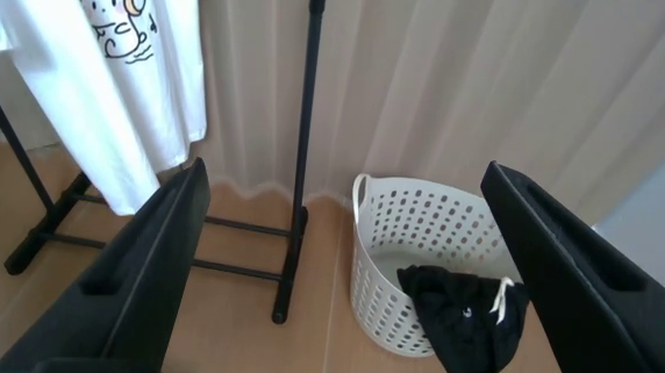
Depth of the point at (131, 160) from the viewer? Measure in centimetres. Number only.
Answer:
69.4
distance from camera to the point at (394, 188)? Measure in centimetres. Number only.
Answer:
99.0
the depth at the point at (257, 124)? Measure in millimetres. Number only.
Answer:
1126
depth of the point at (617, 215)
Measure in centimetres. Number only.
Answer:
121.6
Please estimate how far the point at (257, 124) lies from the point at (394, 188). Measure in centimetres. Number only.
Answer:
45.0
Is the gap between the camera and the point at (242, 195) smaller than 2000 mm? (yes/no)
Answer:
yes
